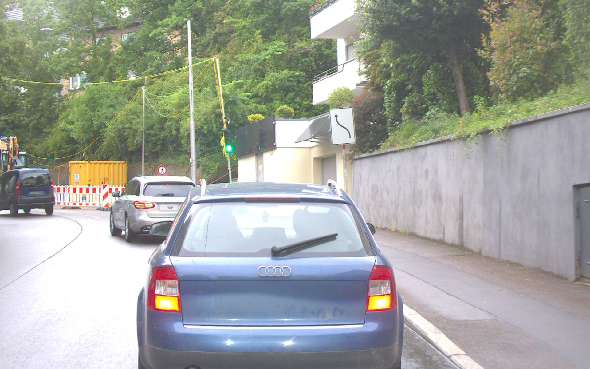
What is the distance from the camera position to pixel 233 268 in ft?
19.9

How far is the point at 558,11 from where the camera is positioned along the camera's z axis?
697 inches

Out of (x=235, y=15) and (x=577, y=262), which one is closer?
(x=577, y=262)

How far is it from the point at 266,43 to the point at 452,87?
27672 mm

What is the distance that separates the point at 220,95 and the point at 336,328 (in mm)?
43127

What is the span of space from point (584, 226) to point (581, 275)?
610 mm

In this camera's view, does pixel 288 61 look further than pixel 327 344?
Yes

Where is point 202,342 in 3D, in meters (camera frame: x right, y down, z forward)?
(-0.52, 0.91, 5.97)

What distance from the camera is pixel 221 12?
58.0 m

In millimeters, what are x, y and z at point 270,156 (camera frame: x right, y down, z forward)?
(-844, -893, 39228)

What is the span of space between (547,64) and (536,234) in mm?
4003

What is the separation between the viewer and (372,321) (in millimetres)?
6075

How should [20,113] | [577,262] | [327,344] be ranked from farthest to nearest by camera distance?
[20,113] → [577,262] → [327,344]

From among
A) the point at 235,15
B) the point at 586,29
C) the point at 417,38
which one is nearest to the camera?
the point at 586,29

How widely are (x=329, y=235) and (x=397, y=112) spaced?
777 inches

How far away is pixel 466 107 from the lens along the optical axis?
22718mm

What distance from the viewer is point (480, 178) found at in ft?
56.7

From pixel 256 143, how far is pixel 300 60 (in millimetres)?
10775

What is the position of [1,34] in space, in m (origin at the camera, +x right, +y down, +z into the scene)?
(-9.55, -4.76, 34.52)

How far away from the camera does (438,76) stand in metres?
23.3

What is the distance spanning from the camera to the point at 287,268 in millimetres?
6050

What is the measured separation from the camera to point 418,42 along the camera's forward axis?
22375 millimetres

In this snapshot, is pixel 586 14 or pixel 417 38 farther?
pixel 417 38
